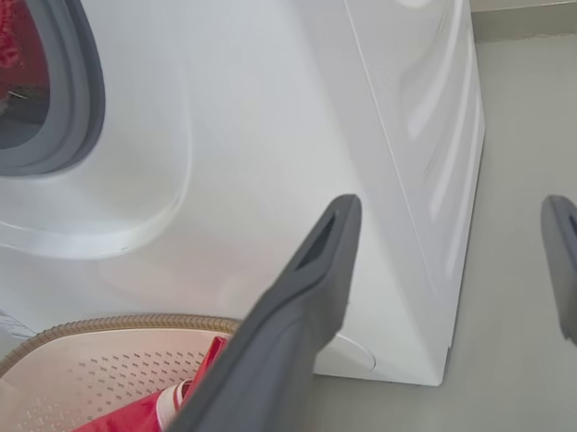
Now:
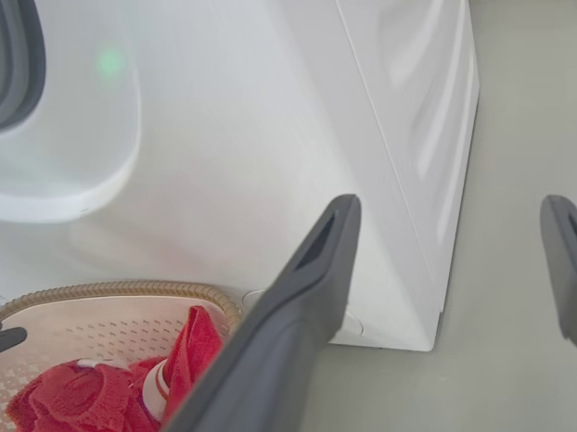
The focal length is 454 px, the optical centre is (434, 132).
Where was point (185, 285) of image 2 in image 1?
[209, 319]
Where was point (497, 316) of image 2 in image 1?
[503, 352]
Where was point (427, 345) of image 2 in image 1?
[435, 379]
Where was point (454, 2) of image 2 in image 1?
[463, 48]
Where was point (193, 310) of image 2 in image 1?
[216, 341]
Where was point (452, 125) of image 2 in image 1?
[460, 168]
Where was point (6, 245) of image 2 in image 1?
[42, 277]
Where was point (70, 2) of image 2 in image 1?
[134, 68]
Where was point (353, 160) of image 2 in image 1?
[375, 207]
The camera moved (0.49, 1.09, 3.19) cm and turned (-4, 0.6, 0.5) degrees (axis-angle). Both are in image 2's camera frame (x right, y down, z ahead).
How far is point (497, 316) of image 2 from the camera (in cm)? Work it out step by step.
In image 1: (503, 352)
Lens distortion: small
Without the rotation = (503, 352) rotated by (4, -0.6, -0.5) degrees = (498, 313)
Disparity in y = 313 − 316 = -3 px, too small to triangulate
Depth by eye ≈ 41.4 cm
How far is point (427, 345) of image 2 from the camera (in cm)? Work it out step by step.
In image 1: (435, 379)
Lens distortion: small
Without the rotation = (435, 379) rotated by (4, -0.6, -0.5) degrees = (432, 339)
Disparity in y = 339 − 345 = -6 px, too small to triangulate
Depth by eye ≈ 36.9 cm
